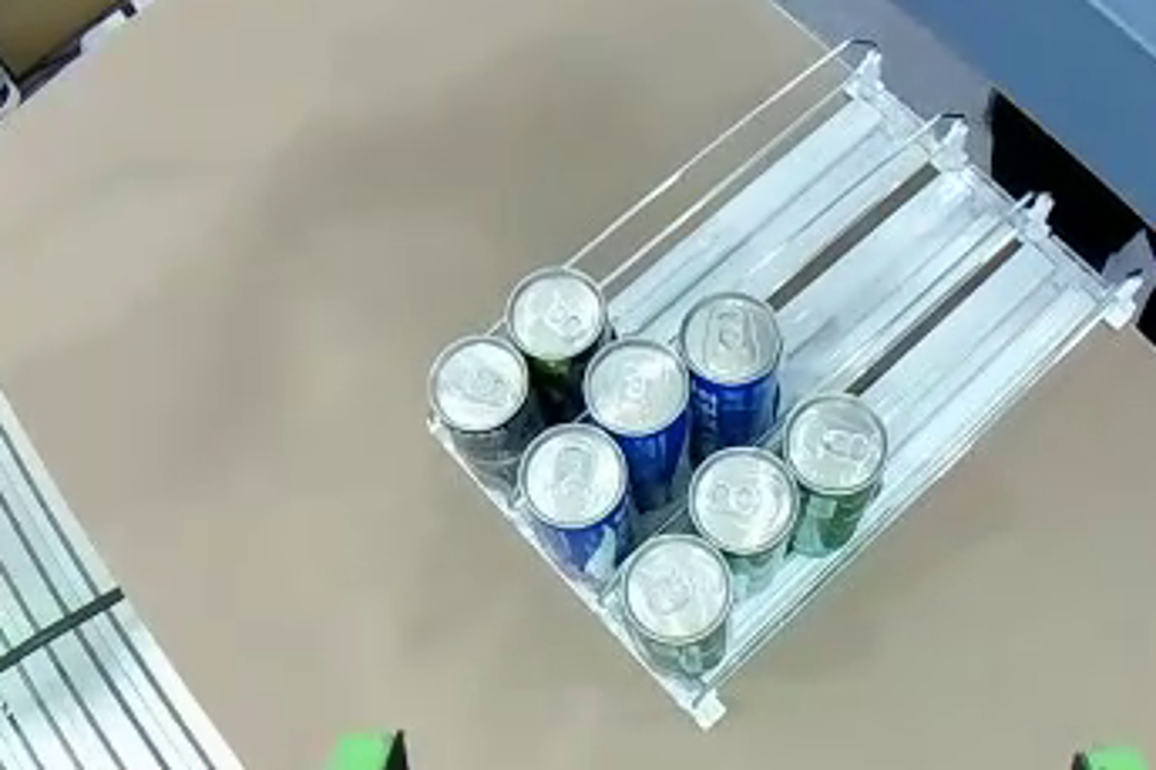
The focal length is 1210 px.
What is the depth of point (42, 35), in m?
1.808
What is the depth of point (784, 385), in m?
0.732
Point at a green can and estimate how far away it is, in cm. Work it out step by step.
Location: (835, 435)
Endpoints: (794, 475), (882, 475)
Size in the image = 882 − 794 = 88 px
Physical size ≈ 4.2 cm
Depth = focal length × physical size / size in the image = 1210 × 4.2 / 88 = 57.8 cm
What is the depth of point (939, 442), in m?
0.720
